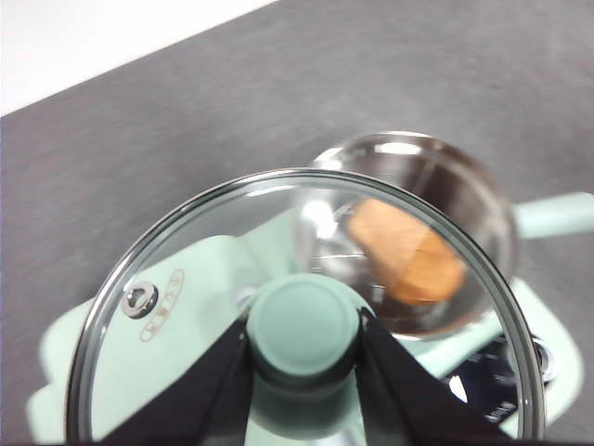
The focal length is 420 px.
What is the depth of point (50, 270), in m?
0.417
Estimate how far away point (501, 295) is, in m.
0.159
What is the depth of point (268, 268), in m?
0.179
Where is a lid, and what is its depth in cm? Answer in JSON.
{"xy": [215, 302], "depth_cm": 16.9}
